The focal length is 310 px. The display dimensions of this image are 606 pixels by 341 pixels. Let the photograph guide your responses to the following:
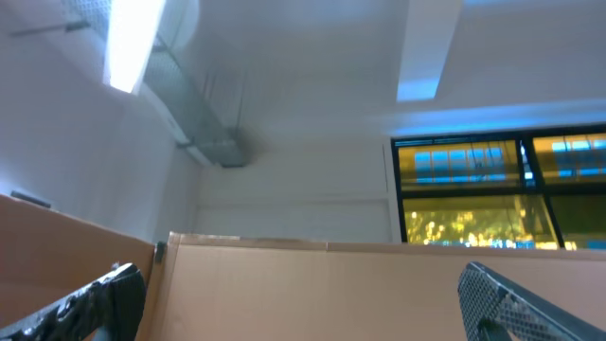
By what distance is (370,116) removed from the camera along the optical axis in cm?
251.5

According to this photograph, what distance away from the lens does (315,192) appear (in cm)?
267.1

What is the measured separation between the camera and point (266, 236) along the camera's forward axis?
2628 mm

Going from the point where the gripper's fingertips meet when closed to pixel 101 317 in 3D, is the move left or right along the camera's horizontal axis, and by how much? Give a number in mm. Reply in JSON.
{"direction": "left", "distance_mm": 48}

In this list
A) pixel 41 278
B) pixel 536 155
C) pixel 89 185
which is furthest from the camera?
pixel 536 155

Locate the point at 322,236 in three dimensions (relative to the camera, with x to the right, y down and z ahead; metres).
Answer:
(0.153, 0.535, 2.526)

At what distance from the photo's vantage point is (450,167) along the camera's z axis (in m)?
2.527

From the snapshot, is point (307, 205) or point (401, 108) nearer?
point (401, 108)

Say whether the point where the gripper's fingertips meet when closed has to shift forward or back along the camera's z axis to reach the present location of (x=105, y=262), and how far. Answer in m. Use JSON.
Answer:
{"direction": "forward", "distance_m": 0.627}

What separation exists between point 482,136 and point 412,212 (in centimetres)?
86.5

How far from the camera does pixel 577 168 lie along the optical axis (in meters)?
2.326

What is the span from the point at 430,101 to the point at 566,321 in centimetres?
260.9

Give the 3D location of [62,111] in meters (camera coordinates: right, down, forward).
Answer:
(-1.657, -0.410, 2.081)

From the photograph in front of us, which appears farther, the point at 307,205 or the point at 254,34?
the point at 307,205

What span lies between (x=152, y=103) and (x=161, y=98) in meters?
0.124

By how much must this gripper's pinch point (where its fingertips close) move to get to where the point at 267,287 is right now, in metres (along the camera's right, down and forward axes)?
(-0.105, 0.306, 0.801)

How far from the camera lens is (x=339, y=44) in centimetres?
239.0

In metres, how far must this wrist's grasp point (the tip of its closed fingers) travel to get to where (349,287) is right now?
0.840

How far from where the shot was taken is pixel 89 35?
7.106ft

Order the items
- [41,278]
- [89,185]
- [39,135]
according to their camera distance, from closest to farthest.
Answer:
[41,278], [39,135], [89,185]

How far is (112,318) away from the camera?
80 millimetres

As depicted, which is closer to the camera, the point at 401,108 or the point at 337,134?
the point at 401,108

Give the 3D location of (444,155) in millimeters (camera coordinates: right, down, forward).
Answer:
(1182, -128, 2569)

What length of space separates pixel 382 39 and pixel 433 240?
1601mm

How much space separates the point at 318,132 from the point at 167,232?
1542 millimetres

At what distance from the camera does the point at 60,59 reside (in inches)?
82.98

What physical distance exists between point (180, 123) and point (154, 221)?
2.732ft
